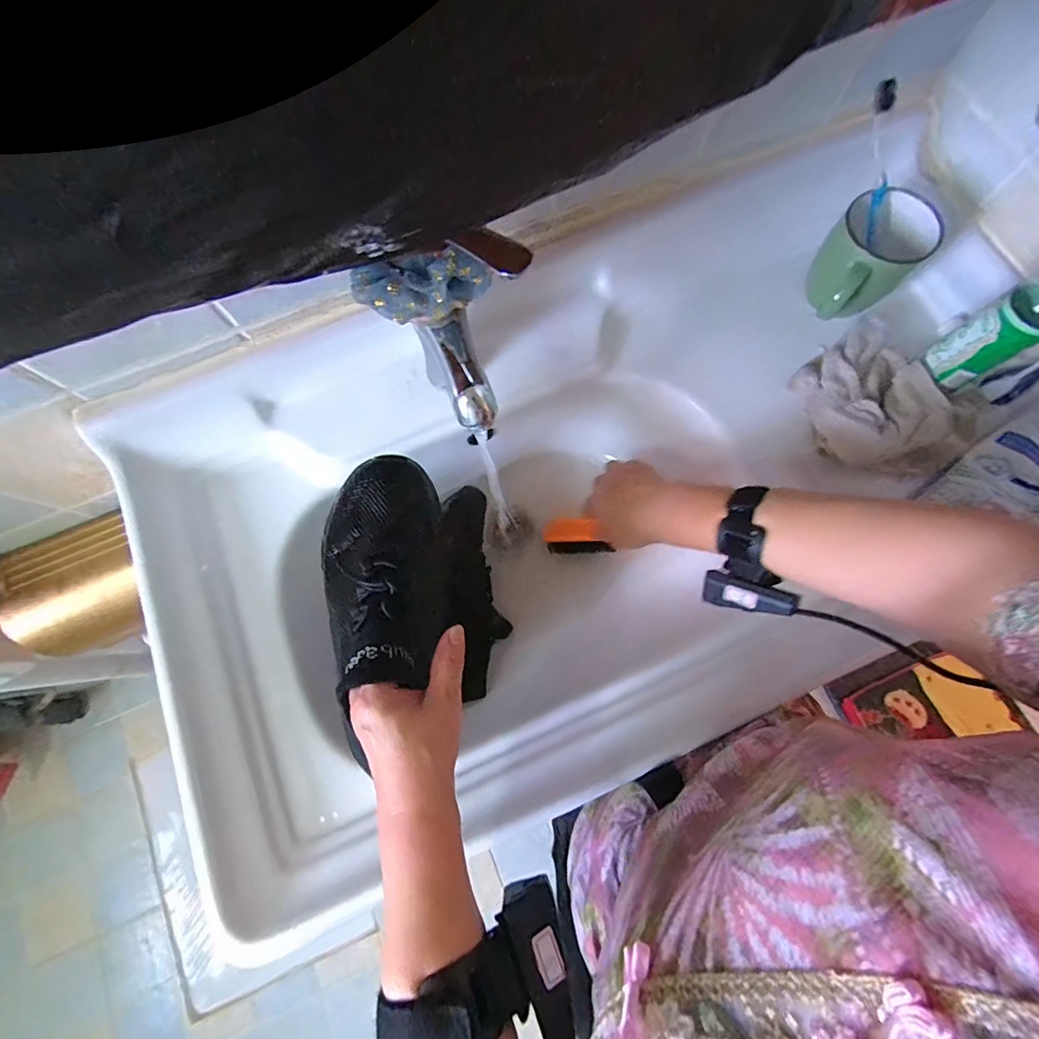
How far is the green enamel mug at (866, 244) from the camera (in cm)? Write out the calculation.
Opposite edges: (811, 307), (930, 200)
Physical span ≈ 16.0 cm
Span in the image = √((930 - 811)² + (307 - 200)²) = 160 px
Focal length ≈ 460 px
Depth = focal length × physical span / span in the image = 460 × 16.0 / 160 = 46.0 cm
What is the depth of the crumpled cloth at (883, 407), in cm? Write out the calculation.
Opposite edges: (815, 356), (942, 468)
Physical span ≈ 16.9 cm
Span in the image = √((942 - 815)² + (468 - 356)²) = 169 px
Depth = focal length × physical span / span in the image = 460 × 16.9 / 169 = 46.0 cm
